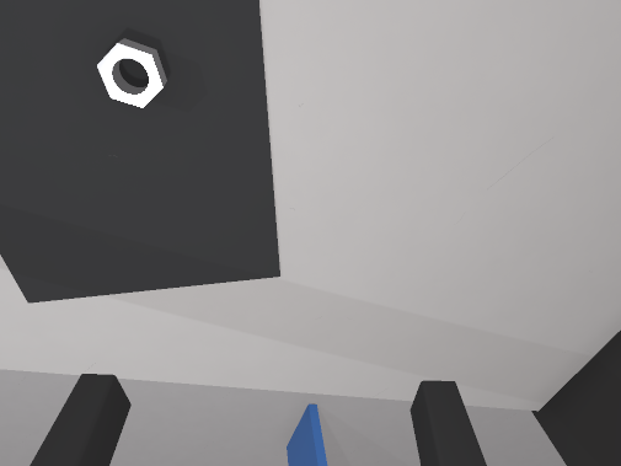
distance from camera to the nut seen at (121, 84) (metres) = 0.293
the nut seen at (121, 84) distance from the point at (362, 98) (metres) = 0.187
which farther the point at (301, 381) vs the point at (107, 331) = point at (301, 381)
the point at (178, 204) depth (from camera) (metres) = 0.366
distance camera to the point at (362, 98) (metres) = 0.339
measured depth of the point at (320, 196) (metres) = 0.385
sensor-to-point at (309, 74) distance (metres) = 0.322
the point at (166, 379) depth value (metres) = 0.498
